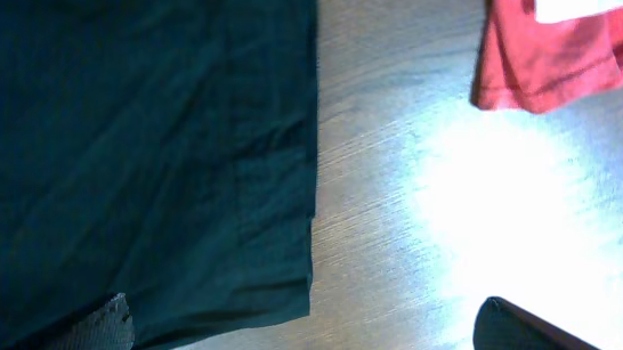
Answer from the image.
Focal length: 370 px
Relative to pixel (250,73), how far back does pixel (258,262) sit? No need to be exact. It's 2 inches deeper.
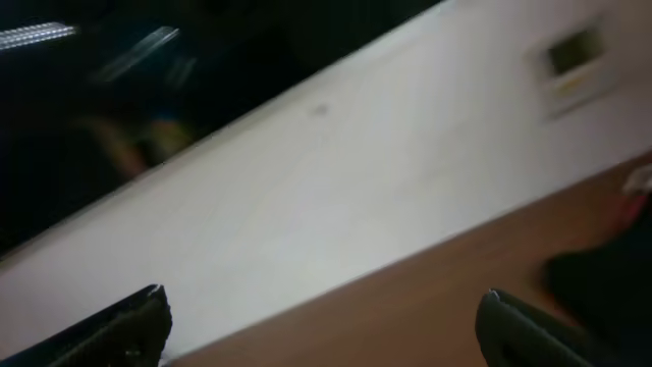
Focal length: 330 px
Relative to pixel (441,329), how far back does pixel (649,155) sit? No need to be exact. It's 5 inches deeper.
